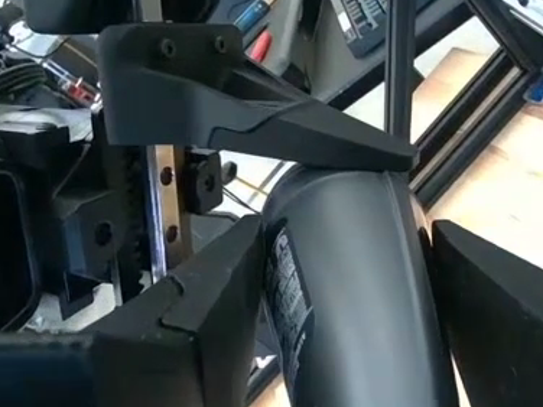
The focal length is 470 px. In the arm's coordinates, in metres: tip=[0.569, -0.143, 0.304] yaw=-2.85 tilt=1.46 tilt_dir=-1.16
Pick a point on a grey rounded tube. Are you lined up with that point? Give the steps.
Grey rounded tube: pixel (350, 305)
Where the gripper would land if lowered vertically: (347, 237)
Offset right in the image ≈ 0.005 m
Offset up in the image ≈ -0.029 m
Image right, in the arm's axes = (cos(yaw), sin(yaw)) = (cos(-2.85), sin(-2.85)) = (-0.958, -0.287)
Image up, in the arm's axes = (-sin(yaw), cos(yaw)) = (0.287, -0.958)
Move = offset right * image right + offset up * image up = 0.005 * (-0.958, -0.287) + (-0.029) * (0.287, -0.958) = (-0.013, 0.026) m
Target = tip + move = (0.569, -0.143) + (-0.013, 0.026) = (0.556, -0.117) m
Distance to move = sqrt((-0.013)^2 + 0.026^2) = 0.029 m
Lined up (within 0.02 m)? 0.029 >= 0.02, so no
